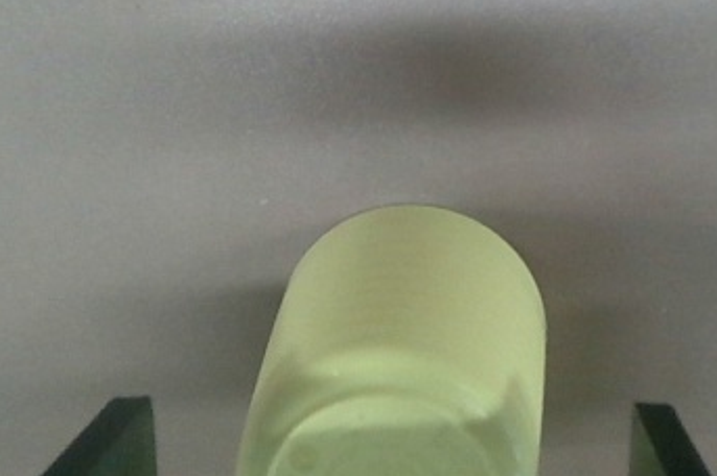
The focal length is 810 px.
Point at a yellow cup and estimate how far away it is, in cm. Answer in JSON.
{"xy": [387, 468], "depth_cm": 14.6}
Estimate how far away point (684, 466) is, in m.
0.124
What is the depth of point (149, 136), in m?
0.226
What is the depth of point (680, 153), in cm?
22.3
